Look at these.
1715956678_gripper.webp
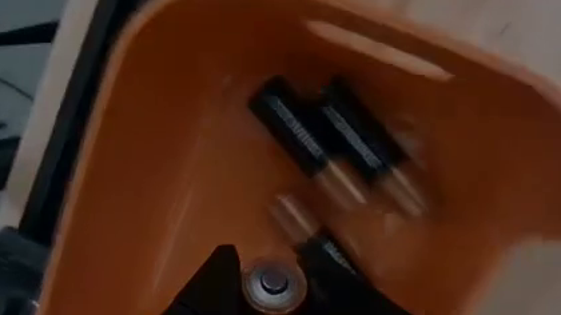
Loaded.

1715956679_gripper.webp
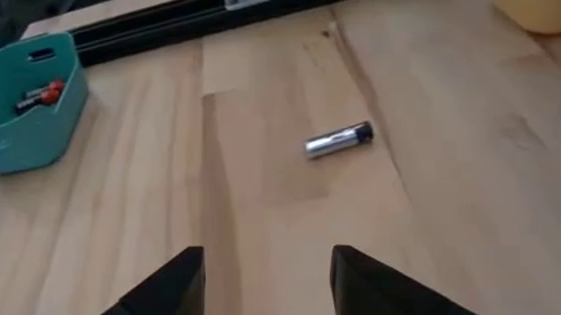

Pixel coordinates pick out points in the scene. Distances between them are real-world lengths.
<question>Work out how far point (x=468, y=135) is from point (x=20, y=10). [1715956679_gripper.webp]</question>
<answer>368.4 centimeters.</answer>
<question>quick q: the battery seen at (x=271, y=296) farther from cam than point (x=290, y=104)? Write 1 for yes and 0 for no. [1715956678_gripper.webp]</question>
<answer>0</answer>
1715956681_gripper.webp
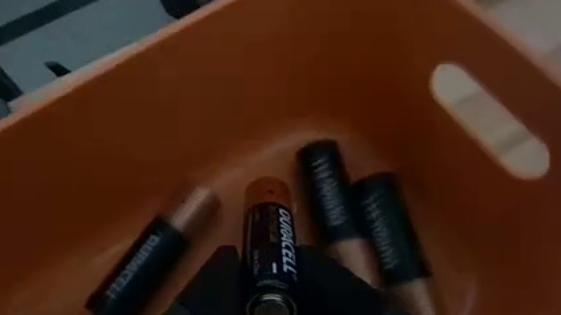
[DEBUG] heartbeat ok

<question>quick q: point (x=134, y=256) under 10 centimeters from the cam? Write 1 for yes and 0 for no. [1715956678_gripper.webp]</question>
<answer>0</answer>
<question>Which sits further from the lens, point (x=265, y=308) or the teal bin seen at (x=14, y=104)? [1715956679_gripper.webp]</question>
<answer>The teal bin seen at (x=14, y=104).</answer>
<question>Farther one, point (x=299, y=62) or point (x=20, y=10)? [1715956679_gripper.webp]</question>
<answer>Point (x=20, y=10).</answer>
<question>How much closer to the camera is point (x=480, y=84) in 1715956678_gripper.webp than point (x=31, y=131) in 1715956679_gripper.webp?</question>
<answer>25.2 centimeters.</answer>
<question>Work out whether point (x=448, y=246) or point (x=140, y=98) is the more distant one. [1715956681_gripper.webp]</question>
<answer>Point (x=448, y=246).</answer>
